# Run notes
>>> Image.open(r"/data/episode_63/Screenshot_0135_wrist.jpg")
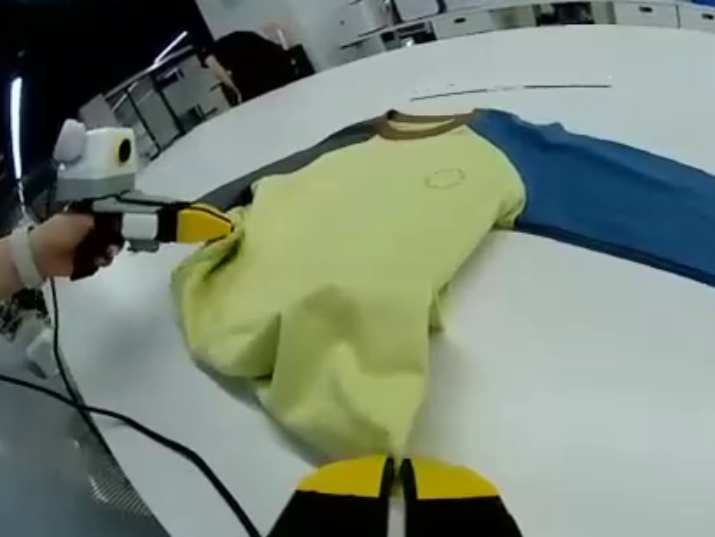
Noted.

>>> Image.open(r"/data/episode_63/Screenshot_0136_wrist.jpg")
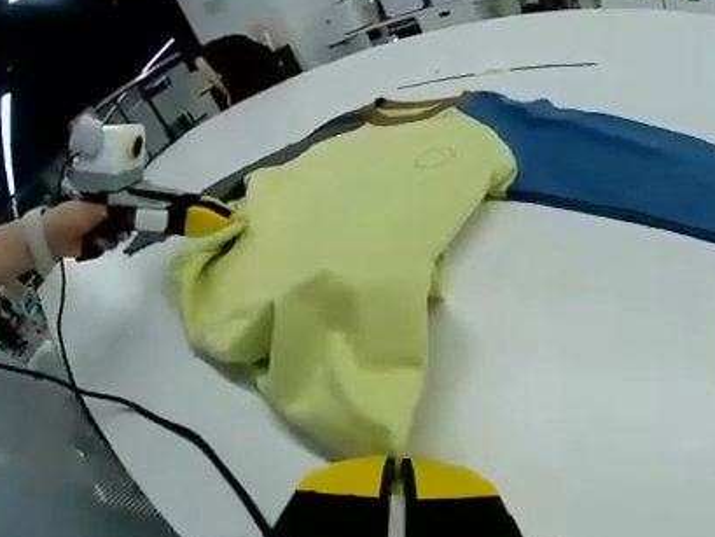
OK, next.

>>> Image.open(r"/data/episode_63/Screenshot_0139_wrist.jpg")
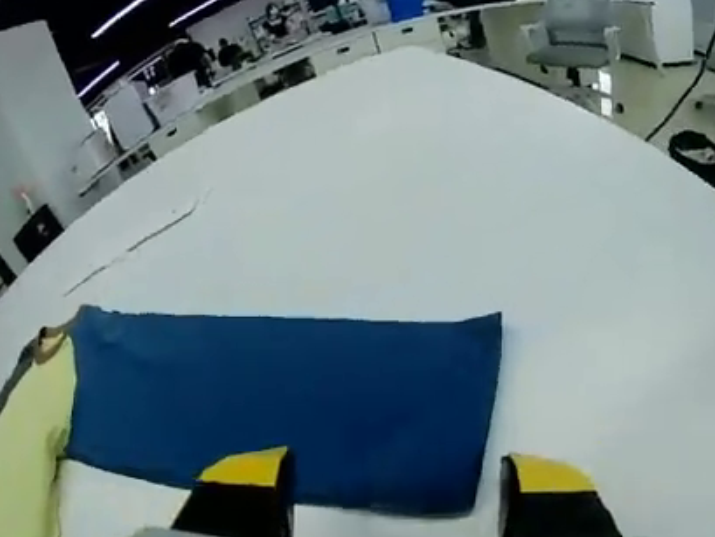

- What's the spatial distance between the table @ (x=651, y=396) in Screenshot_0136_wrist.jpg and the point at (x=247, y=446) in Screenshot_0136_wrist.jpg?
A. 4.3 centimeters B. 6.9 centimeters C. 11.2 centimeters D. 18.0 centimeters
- D
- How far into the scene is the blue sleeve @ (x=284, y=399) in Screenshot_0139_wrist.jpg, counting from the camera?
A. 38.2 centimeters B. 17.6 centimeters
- B
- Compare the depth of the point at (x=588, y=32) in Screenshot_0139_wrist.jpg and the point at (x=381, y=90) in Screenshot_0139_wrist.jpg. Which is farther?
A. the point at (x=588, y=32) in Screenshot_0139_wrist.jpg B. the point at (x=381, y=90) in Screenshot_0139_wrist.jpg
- A
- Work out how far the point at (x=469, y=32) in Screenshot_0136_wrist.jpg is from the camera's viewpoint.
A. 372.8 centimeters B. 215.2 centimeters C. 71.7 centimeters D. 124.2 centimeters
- C
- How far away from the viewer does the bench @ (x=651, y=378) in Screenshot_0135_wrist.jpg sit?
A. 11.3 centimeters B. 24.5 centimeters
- A
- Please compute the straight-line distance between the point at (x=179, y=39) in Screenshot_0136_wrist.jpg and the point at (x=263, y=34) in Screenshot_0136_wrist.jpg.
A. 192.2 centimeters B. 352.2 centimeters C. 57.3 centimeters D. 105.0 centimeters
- D
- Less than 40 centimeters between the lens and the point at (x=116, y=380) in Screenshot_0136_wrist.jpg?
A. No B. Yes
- B
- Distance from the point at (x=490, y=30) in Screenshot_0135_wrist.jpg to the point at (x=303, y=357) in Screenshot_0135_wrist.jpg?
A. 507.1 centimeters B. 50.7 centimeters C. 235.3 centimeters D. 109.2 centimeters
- C
